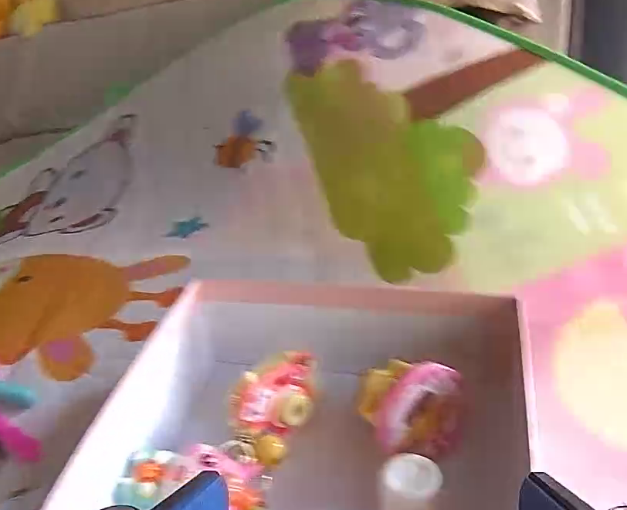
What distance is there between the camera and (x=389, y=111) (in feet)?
1.715

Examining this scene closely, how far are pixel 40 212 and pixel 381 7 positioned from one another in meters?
0.526

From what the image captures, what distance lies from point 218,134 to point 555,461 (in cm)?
49.8

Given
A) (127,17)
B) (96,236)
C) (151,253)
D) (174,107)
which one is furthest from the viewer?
(127,17)

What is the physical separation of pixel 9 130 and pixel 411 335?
1432 mm

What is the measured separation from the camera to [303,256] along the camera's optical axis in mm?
506

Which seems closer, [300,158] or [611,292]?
[611,292]

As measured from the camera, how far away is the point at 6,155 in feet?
4.070

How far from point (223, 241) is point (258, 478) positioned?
31.2cm

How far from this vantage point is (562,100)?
454 mm

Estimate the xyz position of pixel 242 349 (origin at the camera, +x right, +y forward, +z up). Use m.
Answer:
(-0.045, 0.358, -0.059)

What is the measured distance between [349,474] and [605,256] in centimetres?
24.4

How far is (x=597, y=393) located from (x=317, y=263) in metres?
0.260

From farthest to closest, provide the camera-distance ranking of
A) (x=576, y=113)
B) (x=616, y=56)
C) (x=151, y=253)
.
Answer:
(x=616, y=56), (x=151, y=253), (x=576, y=113)

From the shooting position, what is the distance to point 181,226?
0.603 m

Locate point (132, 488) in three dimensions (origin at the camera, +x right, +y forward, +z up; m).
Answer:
(-0.080, 0.224, -0.097)

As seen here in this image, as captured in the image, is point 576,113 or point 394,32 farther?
point 394,32

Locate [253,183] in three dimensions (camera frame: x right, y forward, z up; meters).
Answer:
(-0.061, 0.585, 0.073)

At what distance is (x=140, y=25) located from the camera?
120.5cm

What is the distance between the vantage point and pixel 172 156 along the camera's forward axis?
2.227 ft

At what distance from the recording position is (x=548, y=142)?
0.445m

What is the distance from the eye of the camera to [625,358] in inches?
12.38

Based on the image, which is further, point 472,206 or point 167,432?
point 472,206
